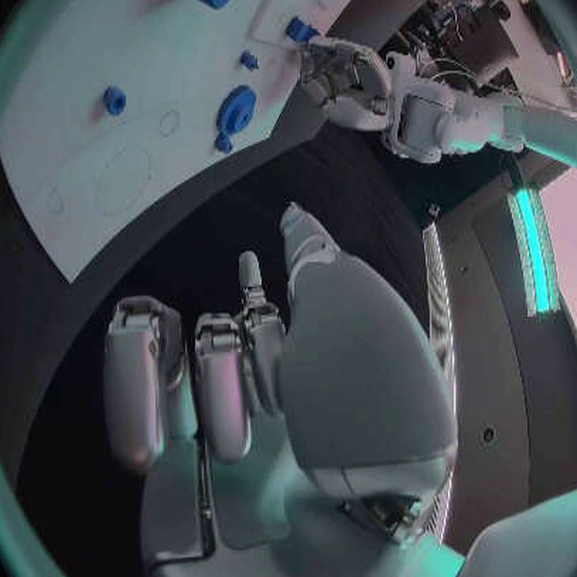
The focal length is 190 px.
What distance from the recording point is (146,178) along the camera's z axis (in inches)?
6.32

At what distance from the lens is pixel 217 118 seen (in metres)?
0.193

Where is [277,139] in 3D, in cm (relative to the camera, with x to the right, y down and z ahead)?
(-3.0, -29.7, 42.1)

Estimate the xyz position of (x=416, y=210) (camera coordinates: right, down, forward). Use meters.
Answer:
(1.931, -0.981, 2.411)

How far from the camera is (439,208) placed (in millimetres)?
2228

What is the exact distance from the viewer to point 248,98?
19.4cm

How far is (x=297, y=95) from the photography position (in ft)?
1.035

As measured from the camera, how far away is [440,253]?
1950 mm

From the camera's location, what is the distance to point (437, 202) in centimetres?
219.5

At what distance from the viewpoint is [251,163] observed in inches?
15.90

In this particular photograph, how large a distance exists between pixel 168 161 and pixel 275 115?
0.732 ft

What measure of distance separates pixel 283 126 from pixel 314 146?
121.9 cm

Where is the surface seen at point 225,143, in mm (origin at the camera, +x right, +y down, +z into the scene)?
(-88, -159, 228)

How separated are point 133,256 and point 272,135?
1.113 feet

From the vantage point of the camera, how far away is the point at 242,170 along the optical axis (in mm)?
389

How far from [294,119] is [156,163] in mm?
371

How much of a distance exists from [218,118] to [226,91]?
1.17 inches

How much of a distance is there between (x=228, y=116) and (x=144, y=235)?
0.173 metres
